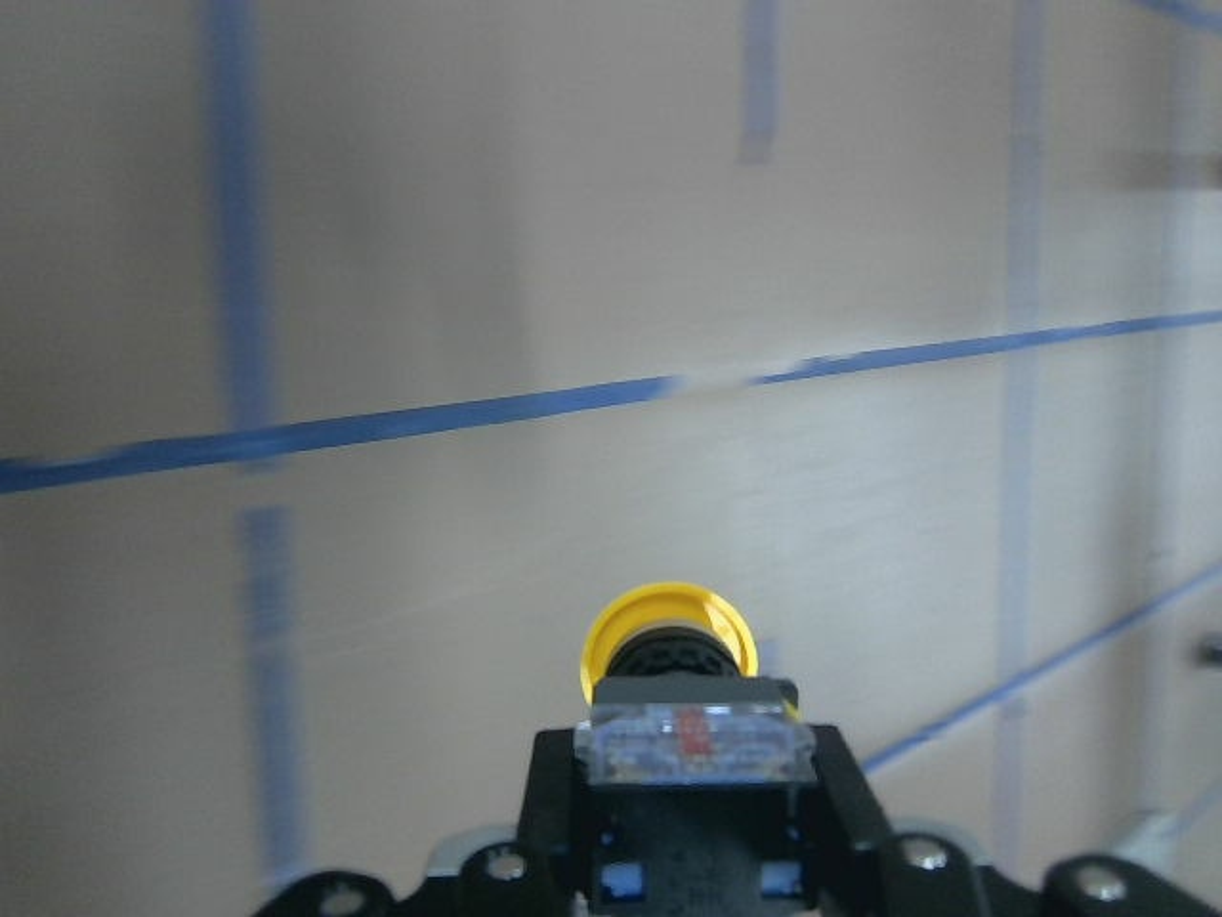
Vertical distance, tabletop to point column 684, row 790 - 198mm
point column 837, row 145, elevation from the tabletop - 0mm
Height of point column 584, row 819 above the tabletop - 190mm
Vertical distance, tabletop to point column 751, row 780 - 202mm
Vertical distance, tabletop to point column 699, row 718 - 183mm
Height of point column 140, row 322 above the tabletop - 0mm
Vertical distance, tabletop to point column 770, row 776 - 203mm
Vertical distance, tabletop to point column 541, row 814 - 191mm
